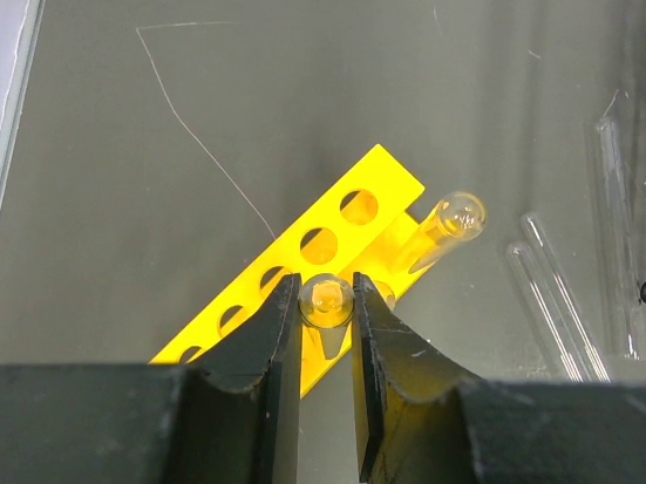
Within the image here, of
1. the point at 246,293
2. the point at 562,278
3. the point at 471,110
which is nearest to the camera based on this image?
the point at 246,293

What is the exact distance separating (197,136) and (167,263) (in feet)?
0.34

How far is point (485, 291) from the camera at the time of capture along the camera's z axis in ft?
1.11

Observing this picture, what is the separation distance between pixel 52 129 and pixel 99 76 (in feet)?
0.19

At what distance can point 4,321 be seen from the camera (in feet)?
1.17

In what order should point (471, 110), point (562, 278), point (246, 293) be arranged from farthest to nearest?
point (471, 110), point (562, 278), point (246, 293)

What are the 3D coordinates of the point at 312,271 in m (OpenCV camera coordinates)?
(-0.006, 0.016, 0.252)

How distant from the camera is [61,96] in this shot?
0.38 meters

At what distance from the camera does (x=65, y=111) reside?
0.38 m

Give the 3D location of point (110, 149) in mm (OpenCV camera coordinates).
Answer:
(-174, -76, 373)

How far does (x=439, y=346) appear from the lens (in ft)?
1.09

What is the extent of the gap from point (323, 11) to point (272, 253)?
0.24 m

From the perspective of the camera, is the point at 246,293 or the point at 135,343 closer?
the point at 246,293

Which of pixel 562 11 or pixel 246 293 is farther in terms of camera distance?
pixel 562 11

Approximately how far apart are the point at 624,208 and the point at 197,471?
385 mm

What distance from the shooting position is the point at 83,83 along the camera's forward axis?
38.3cm

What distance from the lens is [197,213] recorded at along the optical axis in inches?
14.15

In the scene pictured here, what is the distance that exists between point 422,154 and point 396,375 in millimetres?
304

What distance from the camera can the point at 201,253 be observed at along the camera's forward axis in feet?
1.16

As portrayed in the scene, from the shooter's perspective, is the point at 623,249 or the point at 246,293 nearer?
the point at 246,293

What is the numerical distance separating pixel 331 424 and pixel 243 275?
0.14m

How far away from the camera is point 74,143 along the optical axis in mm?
376

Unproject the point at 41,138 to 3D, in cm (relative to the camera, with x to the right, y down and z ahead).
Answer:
(-23.5, -8.6, 37.8)
